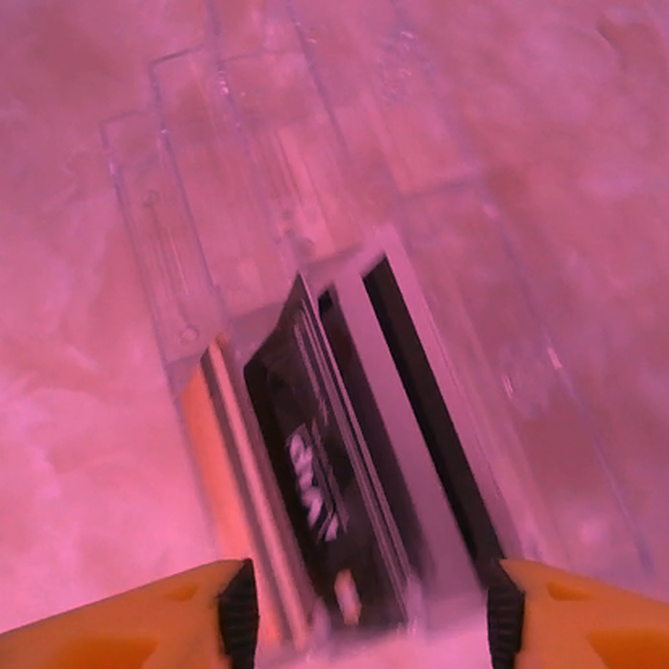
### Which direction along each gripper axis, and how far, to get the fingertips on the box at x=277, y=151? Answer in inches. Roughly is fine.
left by 2 in, then up by 1 in, then forward by 8 in

